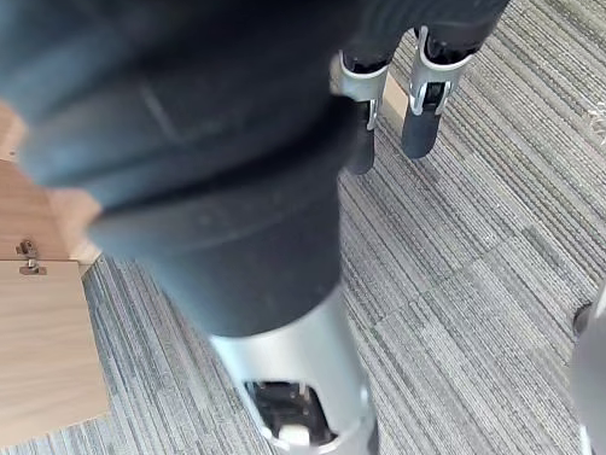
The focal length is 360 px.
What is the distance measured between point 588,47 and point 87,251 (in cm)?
110.1

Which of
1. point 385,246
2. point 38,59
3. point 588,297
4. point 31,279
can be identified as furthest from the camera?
point 31,279

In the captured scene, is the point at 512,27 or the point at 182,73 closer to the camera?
the point at 182,73

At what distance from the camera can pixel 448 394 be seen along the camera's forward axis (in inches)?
19.72

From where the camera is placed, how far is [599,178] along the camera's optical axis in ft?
1.488

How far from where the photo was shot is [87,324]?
93.7cm

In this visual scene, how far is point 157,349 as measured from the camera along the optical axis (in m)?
0.818

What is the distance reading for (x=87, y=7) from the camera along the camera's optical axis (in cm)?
2.8

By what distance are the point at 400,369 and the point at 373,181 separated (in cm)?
29.2

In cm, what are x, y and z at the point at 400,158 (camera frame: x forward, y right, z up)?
(57.2, 14.7, 10.4)

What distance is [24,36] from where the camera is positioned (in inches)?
1.13

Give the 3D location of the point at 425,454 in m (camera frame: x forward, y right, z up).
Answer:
(0.506, 0.176, -0.326)

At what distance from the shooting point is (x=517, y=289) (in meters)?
0.477

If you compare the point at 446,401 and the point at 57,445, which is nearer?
the point at 446,401

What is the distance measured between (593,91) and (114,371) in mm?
1084

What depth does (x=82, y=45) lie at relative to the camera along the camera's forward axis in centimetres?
3.2

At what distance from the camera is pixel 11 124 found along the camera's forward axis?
0.972m

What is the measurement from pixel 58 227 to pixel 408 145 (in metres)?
1.090

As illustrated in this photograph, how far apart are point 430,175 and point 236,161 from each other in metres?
0.546

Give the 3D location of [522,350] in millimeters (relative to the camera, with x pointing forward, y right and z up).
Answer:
(466, 280, -158)

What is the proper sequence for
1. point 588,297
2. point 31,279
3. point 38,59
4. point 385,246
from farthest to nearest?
point 31,279 > point 385,246 > point 588,297 > point 38,59

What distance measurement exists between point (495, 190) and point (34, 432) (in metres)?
0.986
